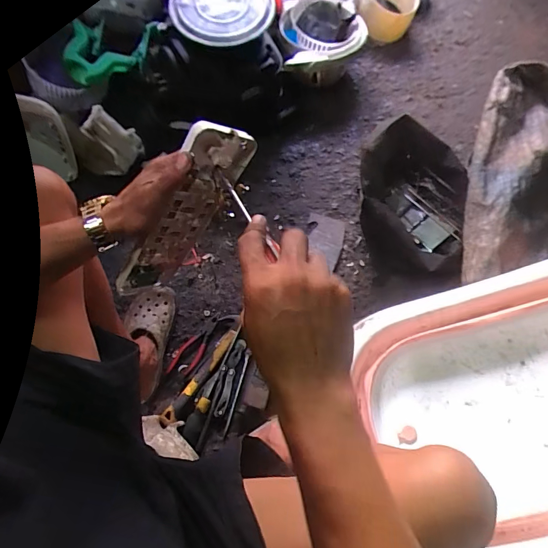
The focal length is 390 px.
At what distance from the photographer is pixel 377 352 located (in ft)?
2.68

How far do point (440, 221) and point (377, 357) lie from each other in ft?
1.16

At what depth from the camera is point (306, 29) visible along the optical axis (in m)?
1.03

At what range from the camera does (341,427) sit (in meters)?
0.26

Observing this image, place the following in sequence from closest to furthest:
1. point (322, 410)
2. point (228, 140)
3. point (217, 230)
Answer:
point (322, 410) < point (228, 140) < point (217, 230)

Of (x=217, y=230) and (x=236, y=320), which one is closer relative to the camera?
(x=236, y=320)

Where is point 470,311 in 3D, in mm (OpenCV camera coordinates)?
(395, 75, 784)

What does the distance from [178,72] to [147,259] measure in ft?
2.36

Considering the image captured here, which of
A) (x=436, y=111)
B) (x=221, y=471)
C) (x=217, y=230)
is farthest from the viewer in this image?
(x=436, y=111)

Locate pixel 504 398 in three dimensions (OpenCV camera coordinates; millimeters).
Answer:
(447, 241, 755)

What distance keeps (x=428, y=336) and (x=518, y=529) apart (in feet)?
1.15

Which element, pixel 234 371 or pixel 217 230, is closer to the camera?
pixel 234 371

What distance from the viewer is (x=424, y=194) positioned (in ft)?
3.12

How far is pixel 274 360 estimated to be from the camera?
0.28 m

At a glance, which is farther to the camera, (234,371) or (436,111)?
(436,111)

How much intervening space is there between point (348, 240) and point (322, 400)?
0.77m

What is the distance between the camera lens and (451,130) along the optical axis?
42.79 inches

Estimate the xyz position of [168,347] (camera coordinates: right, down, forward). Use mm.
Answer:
(-241, 168, 889)

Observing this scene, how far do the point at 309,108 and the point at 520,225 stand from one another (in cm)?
65.5

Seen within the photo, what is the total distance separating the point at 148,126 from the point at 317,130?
471 millimetres

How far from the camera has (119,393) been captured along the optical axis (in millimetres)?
538

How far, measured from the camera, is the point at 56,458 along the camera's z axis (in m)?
0.38

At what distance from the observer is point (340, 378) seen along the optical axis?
0.920 ft
